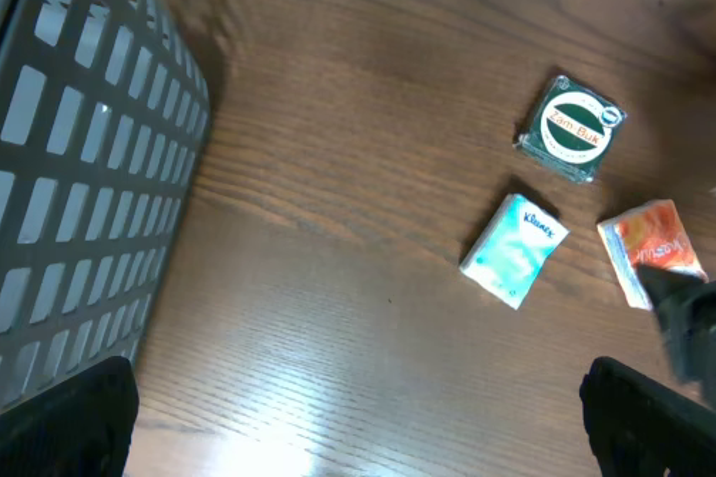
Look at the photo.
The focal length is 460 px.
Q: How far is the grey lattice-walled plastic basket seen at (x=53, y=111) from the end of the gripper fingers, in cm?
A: 15.4
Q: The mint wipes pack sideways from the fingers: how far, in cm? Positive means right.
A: +12.7
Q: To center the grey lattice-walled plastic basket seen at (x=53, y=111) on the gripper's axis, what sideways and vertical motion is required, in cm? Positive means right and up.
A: [-11.2, +3.4]
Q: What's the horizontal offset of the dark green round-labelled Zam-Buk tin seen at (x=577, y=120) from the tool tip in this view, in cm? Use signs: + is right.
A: +17.3
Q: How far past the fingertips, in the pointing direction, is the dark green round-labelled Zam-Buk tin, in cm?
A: 28.7
